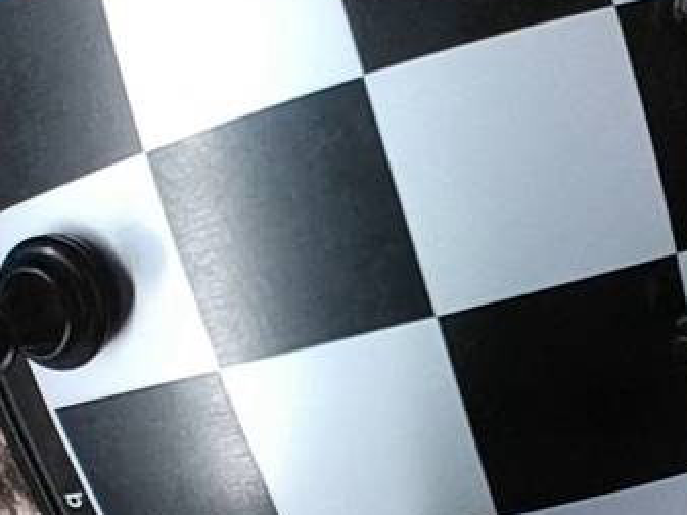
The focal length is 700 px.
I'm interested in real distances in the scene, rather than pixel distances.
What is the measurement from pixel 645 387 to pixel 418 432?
1.22 inches

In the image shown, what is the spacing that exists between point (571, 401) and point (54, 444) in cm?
8.1

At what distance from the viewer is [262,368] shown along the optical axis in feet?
0.312

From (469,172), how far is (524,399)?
0.031 m

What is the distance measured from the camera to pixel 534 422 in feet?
0.291

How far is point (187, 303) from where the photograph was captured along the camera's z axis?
95 millimetres

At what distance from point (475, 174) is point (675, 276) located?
0.028m

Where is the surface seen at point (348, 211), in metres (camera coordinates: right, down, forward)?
(0.001, -0.006, 0.088)

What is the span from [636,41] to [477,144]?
23mm

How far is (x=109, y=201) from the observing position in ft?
0.311

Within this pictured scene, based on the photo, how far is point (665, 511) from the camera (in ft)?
0.287

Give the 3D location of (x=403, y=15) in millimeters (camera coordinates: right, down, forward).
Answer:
(7, -29, 81)

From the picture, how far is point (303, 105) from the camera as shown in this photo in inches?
3.39

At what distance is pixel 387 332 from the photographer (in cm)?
9.0

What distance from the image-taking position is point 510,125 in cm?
8.1

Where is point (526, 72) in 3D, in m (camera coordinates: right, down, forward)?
(0.021, -0.022, 0.079)

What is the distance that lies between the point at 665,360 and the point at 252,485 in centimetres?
6.1

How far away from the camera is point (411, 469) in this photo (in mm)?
94
